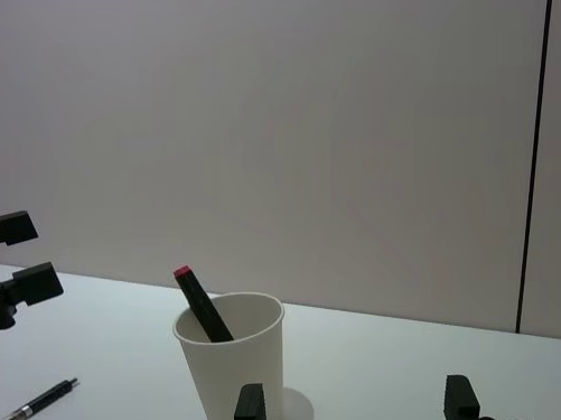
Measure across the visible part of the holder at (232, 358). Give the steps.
Physical size: about 7.3 cm
Edge pixels: (189, 371), (282, 371)
Apparent size = 282 - 189 = 93 px
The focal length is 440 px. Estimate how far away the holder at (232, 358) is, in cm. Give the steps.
Depth = focal length * physical size / apparent size = 440 * 7.3 / 93 = 34.5 cm
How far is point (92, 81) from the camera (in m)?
0.598
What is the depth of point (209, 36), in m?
0.518
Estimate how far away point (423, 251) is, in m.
0.528
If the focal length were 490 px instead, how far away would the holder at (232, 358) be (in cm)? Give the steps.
Depth = focal length * physical size / apparent size = 490 * 7.3 / 93 = 38.5 cm
